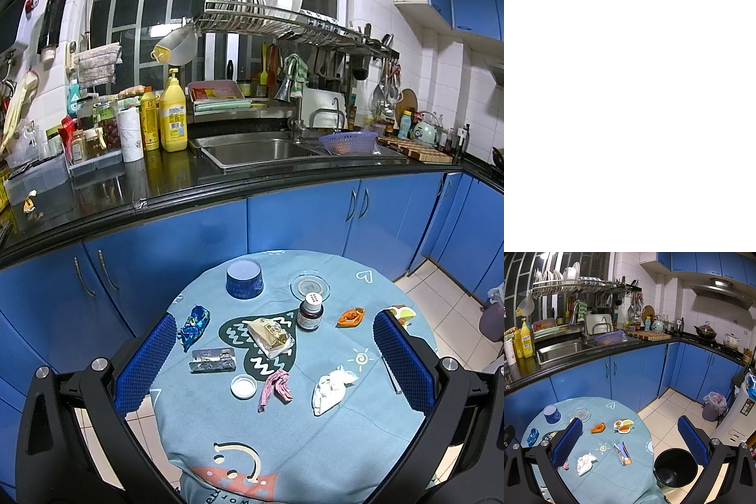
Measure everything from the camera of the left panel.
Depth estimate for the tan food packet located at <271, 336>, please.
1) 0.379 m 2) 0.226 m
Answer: 1
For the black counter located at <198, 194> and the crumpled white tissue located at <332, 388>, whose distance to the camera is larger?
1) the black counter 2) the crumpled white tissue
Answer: 1
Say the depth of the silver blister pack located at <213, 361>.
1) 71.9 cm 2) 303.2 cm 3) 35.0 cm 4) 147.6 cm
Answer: 3
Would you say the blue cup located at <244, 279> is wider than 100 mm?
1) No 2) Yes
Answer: 1
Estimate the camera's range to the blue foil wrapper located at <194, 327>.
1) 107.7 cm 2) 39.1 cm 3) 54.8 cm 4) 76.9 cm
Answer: 2
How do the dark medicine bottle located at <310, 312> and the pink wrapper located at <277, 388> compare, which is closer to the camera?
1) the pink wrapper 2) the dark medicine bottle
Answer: 1
